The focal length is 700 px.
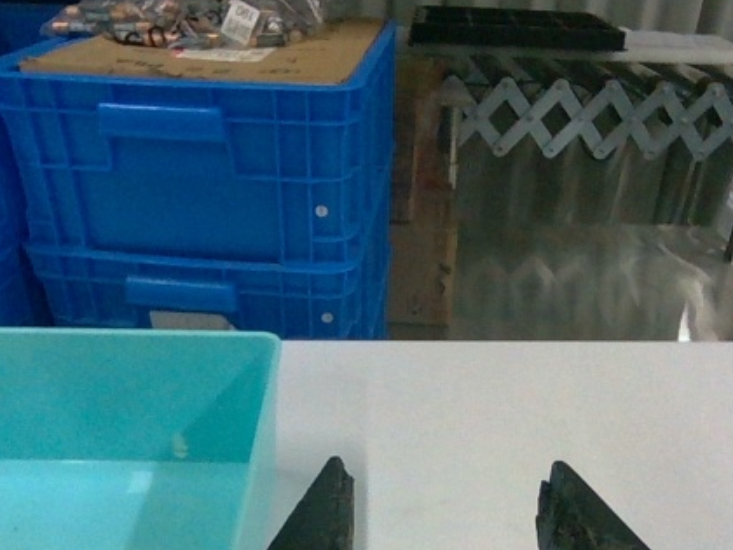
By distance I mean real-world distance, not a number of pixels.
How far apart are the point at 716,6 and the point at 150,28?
5.940ft

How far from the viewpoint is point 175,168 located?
1.991 feet

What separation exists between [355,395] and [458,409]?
3.16 inches

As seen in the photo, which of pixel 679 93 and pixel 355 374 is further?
pixel 679 93

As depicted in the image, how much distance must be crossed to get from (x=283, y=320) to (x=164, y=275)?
116mm

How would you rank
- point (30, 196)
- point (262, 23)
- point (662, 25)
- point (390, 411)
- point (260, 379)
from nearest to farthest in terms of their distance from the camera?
point (260, 379), point (390, 411), point (30, 196), point (262, 23), point (662, 25)

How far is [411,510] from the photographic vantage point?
0.434 m

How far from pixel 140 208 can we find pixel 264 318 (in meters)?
0.147

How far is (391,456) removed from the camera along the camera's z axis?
479 mm

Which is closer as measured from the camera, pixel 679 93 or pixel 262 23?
pixel 262 23

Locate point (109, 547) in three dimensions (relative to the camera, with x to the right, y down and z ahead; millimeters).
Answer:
(-151, 159, 399)

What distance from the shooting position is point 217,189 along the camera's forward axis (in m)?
0.613

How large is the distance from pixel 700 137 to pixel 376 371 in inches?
51.77

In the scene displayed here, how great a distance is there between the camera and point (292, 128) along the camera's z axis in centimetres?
58.1

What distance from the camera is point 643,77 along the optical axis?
152.4 cm

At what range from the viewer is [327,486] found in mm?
89

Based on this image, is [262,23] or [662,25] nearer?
[262,23]

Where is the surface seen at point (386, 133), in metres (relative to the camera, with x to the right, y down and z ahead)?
(0.023, -0.168, 0.856)

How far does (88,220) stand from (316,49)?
302mm

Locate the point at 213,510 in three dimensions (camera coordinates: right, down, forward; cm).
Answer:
(-9.5, 14.6, 42.3)

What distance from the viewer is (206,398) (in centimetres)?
43.9

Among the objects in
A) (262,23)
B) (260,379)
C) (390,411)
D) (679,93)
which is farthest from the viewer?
(679,93)

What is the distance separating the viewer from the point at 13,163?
0.647 m
